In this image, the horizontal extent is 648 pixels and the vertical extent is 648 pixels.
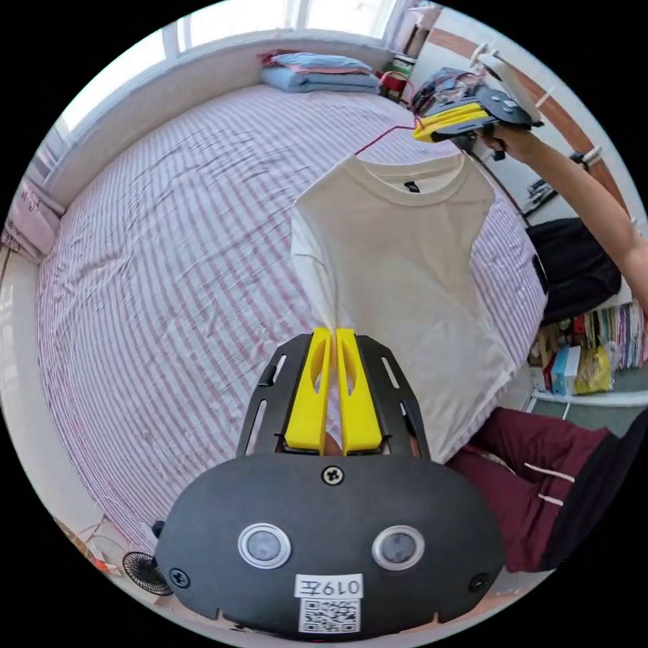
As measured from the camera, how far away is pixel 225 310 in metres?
0.318

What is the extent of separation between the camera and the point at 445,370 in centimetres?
34.8

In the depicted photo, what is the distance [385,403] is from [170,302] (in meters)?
0.410

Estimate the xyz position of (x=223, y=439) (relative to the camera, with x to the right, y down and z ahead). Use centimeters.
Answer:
(-18.9, 20.3, 28.1)

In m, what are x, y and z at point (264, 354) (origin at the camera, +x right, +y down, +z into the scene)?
(-0.107, 0.045, 0.319)

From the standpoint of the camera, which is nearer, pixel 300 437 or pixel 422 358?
pixel 300 437

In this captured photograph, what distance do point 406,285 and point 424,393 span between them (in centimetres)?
22.3

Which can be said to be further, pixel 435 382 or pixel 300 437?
pixel 435 382

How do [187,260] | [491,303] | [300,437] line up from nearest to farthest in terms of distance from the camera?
[300,437]
[187,260]
[491,303]

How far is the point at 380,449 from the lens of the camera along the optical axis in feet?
0.199

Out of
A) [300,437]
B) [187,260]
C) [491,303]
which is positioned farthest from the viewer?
[491,303]

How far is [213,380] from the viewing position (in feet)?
0.974

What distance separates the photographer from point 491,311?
1.289ft

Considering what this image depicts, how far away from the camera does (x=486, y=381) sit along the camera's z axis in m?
0.357

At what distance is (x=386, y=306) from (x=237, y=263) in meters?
0.301

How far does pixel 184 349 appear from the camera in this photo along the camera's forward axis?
294 mm

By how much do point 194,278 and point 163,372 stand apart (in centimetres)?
19.4

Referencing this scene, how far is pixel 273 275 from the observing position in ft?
1.108

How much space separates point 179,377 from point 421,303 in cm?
50.5

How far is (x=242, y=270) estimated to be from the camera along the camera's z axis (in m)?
0.331

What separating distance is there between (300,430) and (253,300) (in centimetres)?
30.5

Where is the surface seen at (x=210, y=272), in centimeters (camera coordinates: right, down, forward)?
(-22.5, -10.7, 32.0)

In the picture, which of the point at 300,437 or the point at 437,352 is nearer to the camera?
the point at 300,437
